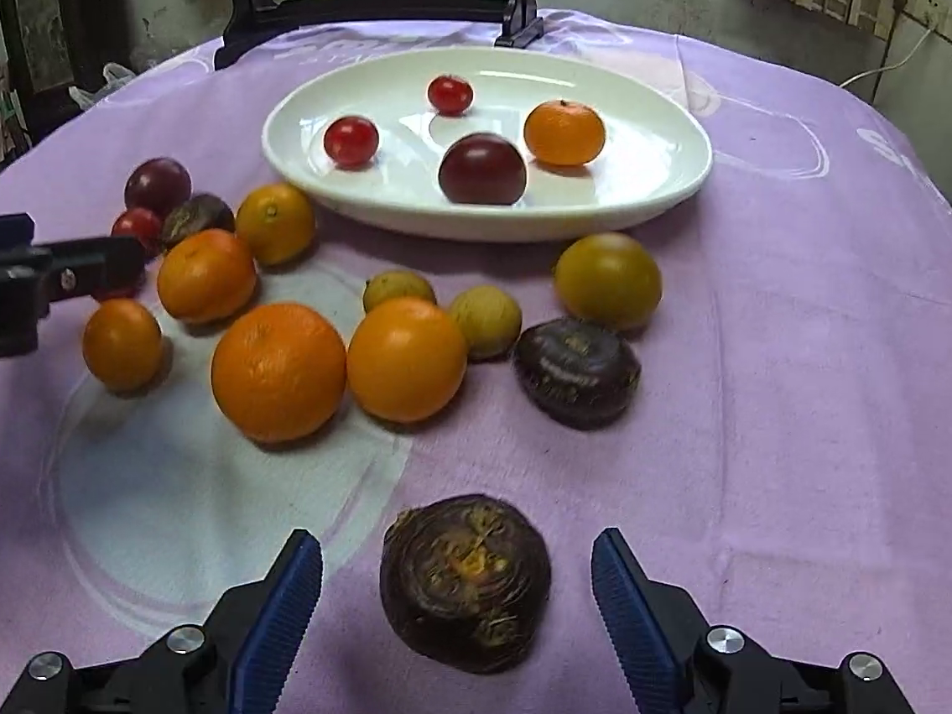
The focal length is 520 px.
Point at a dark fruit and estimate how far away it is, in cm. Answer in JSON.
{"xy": [466, 575], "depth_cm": 11.7}
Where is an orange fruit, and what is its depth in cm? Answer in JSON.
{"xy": [280, 362], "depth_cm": 14.6}
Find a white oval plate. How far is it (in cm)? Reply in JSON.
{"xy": [653, 162], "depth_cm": 26.2}
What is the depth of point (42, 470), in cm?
15.9
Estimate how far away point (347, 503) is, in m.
0.154
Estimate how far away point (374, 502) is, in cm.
15.4
